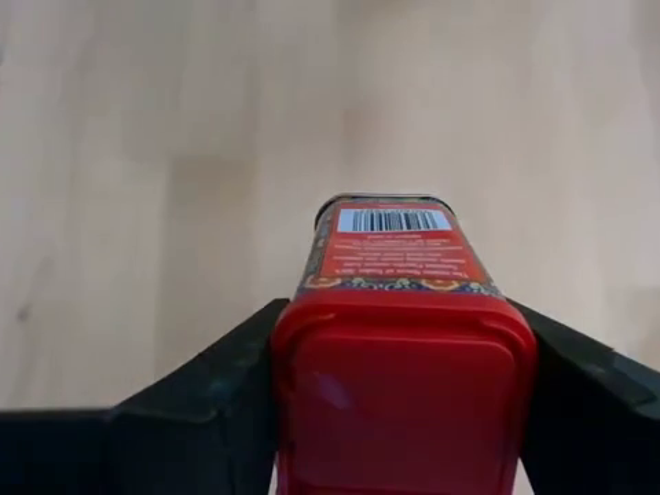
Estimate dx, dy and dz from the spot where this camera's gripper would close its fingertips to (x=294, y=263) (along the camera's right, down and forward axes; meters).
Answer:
(-0.031, -0.011, 0.123)

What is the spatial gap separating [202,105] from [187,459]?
0.23 meters

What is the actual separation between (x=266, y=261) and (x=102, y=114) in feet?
0.40

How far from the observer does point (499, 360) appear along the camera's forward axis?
7.3cm

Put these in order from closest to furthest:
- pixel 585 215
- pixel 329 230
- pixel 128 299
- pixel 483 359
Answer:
pixel 483 359, pixel 329 230, pixel 128 299, pixel 585 215

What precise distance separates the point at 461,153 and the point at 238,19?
151mm

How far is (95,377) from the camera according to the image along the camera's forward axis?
0.21 metres

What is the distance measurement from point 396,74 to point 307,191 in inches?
3.53

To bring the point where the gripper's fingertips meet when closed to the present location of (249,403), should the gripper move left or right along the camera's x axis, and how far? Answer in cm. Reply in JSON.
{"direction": "left", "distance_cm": 2.6}

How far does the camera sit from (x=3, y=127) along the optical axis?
238mm

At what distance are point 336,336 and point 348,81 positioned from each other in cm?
21.5

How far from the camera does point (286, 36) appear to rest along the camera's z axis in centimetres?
26.2

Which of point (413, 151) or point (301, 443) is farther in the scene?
point (413, 151)

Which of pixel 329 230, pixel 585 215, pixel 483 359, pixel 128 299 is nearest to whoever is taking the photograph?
pixel 483 359

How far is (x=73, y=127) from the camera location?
241mm

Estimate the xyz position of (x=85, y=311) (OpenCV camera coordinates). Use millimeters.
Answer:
(-119, 31, 220)

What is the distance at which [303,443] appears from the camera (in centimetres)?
7.7

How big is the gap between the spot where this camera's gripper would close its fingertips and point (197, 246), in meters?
0.15

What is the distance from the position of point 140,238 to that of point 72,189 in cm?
4.5

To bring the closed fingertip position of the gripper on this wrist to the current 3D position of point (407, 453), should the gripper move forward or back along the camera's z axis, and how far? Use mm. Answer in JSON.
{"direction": "back", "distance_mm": 32}

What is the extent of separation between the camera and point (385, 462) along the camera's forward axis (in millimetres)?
78

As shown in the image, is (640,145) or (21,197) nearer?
(21,197)

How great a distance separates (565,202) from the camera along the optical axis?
25.0cm

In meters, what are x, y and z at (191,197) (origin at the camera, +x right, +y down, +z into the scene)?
(-0.072, -0.026, 0.236)

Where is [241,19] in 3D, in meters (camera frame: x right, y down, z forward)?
(-0.052, -0.133, 0.262)

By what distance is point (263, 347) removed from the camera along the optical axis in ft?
0.26

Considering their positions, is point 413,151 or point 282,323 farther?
point 413,151
